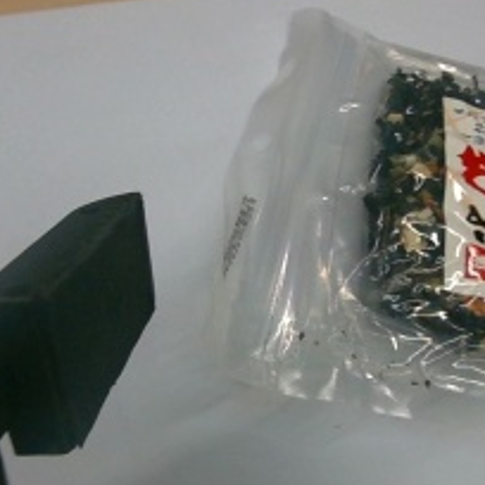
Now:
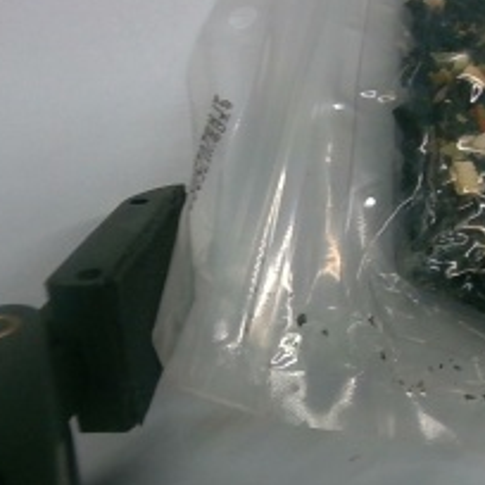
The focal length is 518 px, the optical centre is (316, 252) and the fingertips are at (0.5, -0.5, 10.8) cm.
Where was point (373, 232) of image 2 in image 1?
[345, 278]
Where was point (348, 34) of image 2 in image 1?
[331, 148]
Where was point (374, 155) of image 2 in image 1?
[348, 228]
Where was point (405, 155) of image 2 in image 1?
[369, 227]
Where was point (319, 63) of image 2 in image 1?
[311, 169]
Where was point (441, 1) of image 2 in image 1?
[400, 117]
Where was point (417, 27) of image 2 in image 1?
[382, 137]
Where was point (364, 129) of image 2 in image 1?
[342, 212]
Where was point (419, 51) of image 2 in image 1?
[382, 154]
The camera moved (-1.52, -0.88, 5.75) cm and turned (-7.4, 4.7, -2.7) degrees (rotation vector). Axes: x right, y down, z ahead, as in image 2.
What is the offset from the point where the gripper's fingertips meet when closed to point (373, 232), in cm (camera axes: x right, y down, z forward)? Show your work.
Same point in image 1: (345, 278)
Lens distortion: small
With the camera's turn undone = (345, 278) rotated by (7.4, -4.7, 2.7) degrees = (303, 211)
Shift in x = 303 − 373 = -70 px
Pixels from centre = 303 − 316 = -13 px
Depth = (focal length × move right − pixels from centre × move ahead) ÷ shift = (518 × (-1.52) − (-13) × 5.75) ÷ (-70) = (-787.36 − (-74.75)) ÷ (-70) = -712.61 ÷ (-70) = 10.2 cm
Right of the camera = (x − centre x) × depth ÷ focal length = (373 − 316) × 10.2 ÷ 518 = 1.1 cm
Down from the camera = (y − centre y) × depth ÷ focal length = (232 − 252) × 10.2 ÷ 518 = -0.4 cm
From the fingertips = (right, down, depth) − fingertips = (1.1, -0.4, 10.2) − (0.5, -0.5, 10.8) = (0.6, 0.1, -0.6) cm
Would closing now pinch that exact spot? yes
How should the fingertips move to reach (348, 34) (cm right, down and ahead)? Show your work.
Same point in image 1: (331, 148)
Lens distortion: small
With the camera's turn undone = (331, 148) rotated by (7.4, -4.7, 2.7) degrees = (295, 76)
Shift in x = 295 − 348 = -53 px
Pixels from centre = 295 − 316 = -21 px
Depth = (focal length × move right − pixels from centre × move ahead) ÷ shift = (518 × (-1.52) − (-21) × 5.75) ÷ (-53) = (-787.36 − (-120.75)) ÷ (-53) = -666.61 ÷ (-53) = 12.6 cm
Right of the camera = (x − centre x) × depth ÷ focal length = (348 − 316) × 12.6 ÷ 518 = 0.8 cm
Down from the camera = (y − centre y) × depth ÷ focal length = (34 − 252) × 12.6 ÷ 518 = -5.3 cm
From the fingertips = (right, down, depth) − fingertips = (0.8, -5.3, 12.6) − (0.5, -0.5, 10.8) = (0.3, -4.8, 1.8) cm
Would closing now pinch that exact spot? no
